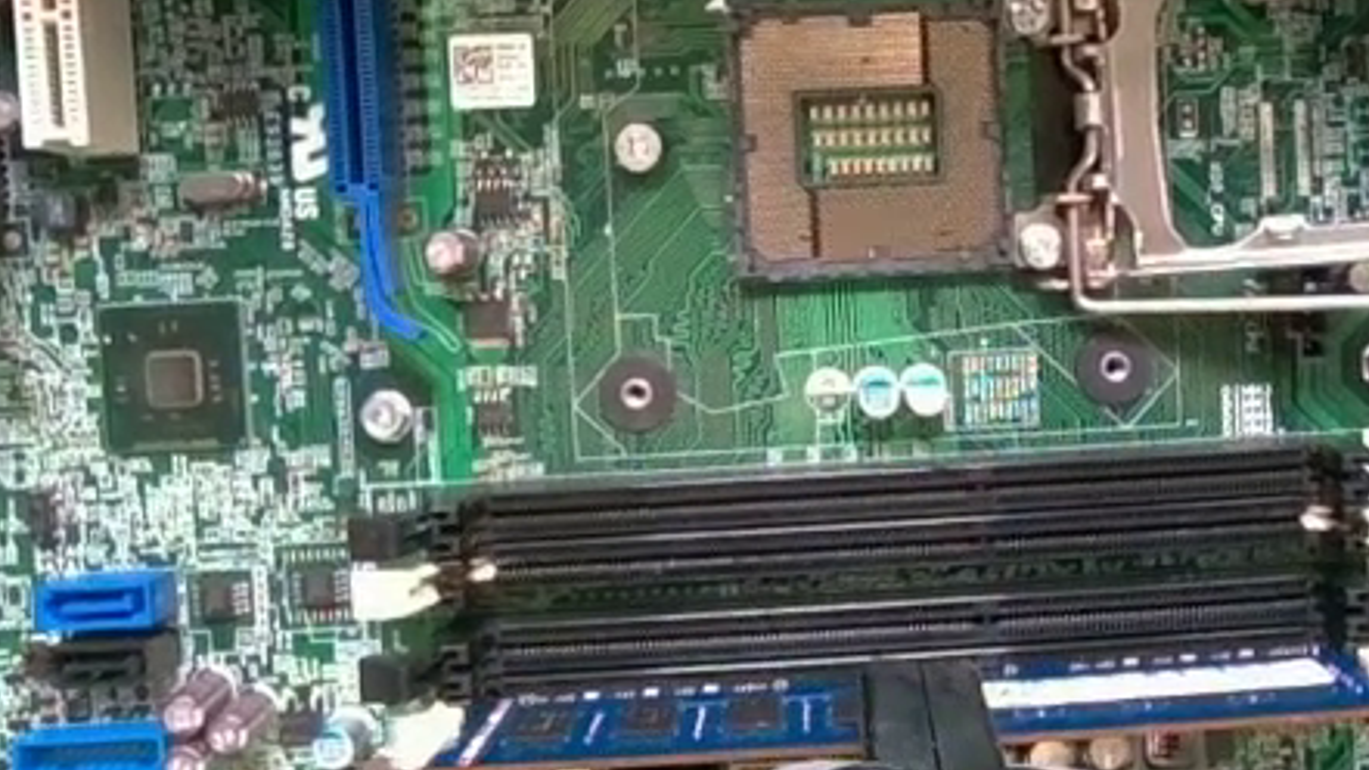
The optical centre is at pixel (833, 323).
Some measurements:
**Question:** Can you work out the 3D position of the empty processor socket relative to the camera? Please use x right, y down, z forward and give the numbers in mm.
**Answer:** 6, -28, 190

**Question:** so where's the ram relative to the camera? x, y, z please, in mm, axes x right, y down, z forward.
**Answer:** -27, 57, 174

